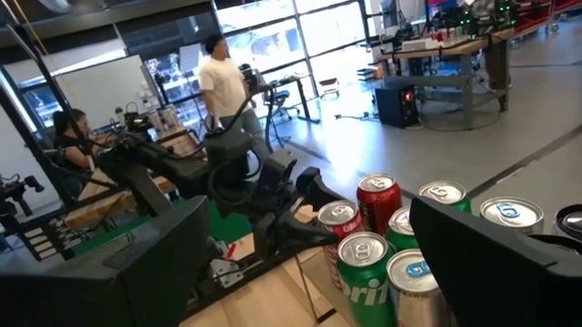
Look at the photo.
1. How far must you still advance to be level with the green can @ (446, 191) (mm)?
244
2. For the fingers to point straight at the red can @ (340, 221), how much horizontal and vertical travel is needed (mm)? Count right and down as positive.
[54, 153]
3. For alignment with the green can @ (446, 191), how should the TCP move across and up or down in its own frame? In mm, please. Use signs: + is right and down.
[188, 111]
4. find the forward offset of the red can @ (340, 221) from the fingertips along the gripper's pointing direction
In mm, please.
241
